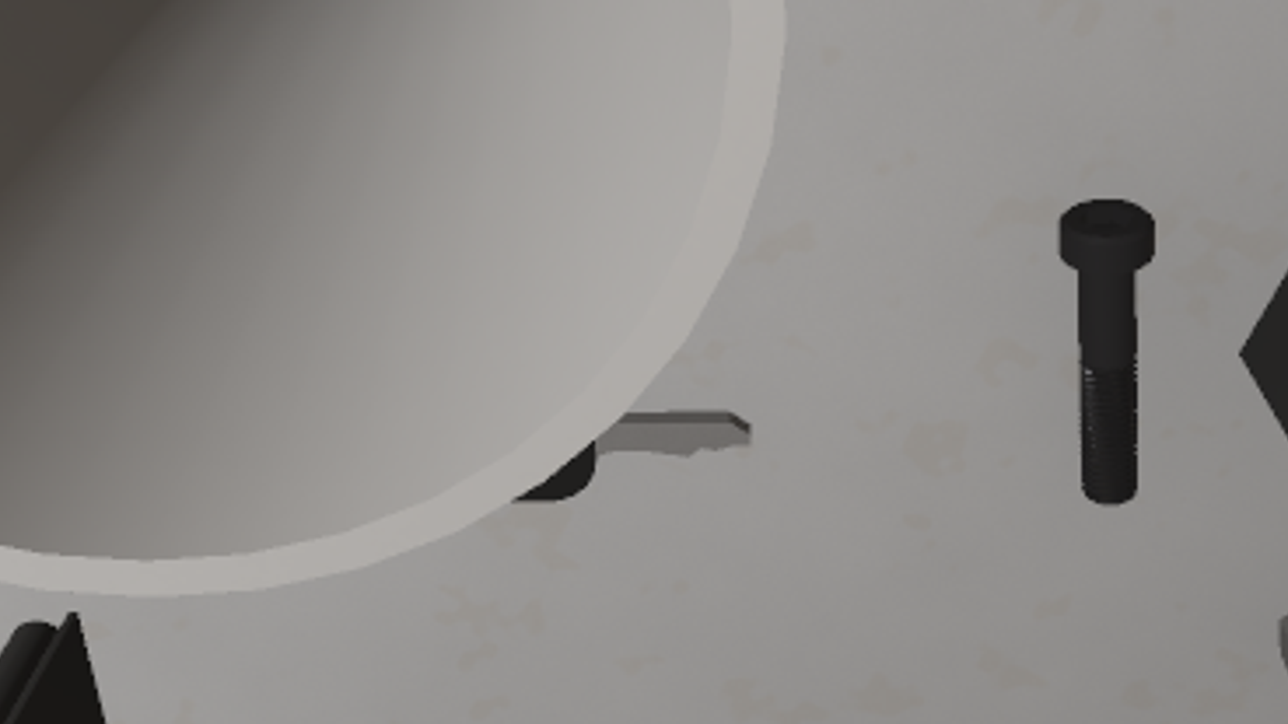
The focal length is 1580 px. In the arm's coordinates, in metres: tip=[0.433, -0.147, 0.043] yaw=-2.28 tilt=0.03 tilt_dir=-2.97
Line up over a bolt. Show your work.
Bolt: pixel (1107, 337)
Spot straight below the gripper: (729, 146)
Offset right in the picture ≈ 0.050 m
Offset up in the picture ≈ -0.026 m
Picture right, in the arm's axes = (cos(yaw), sin(yaw)) = (cos(-2.28), sin(-2.28)) = (-0.651, -0.759)
Picture up, in the arm's axes = (-sin(yaw), cos(yaw)) = (0.759, -0.651)
Move = offset right × picture right + offset up × picture up = 0.050 × (-0.651, -0.759) + (-0.026) × (0.759, -0.651) = (-0.052, -0.021) m
Target = tip + move = (0.433, -0.147) + (-0.052, -0.021) = (0.381, -0.168) m
Length of the move = √((-0.052)² + (-0.021)²) = 0.056 m
Lined up before moving (within 0.02 m)? 0.056 ≥ 0.02, so no
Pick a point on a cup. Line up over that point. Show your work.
Cup: pixel (288, 36)
Spot straight below the gripper: (729, 146)
Offset right in the picture ≈ -0.045 m
Offset up in the picture ≈ 0.030 m
Picture right, in the arm's axes = (cos(yaw), sin(yaw)) = (cos(-2.28), sin(-2.28)) = (-0.651, -0.759)
Picture up, in the arm's axes = (-sin(yaw), cos(yaw)) = (0.759, -0.651)
Move = offset right × picture right + offset up × picture up = -0.045 × (-0.651, -0.759) + 0.030 × (0.759, -0.651) = (0.052, 0.015) m
Target = tip + move = (0.433, -0.147) + (0.052, 0.015) = (0.485, -0.132) m
Length of the move = √(0.052² + 0.015²) = 0.054 m
Lined up before moving (within 0.02 m)? 0.054 ≥ 0.02, so no
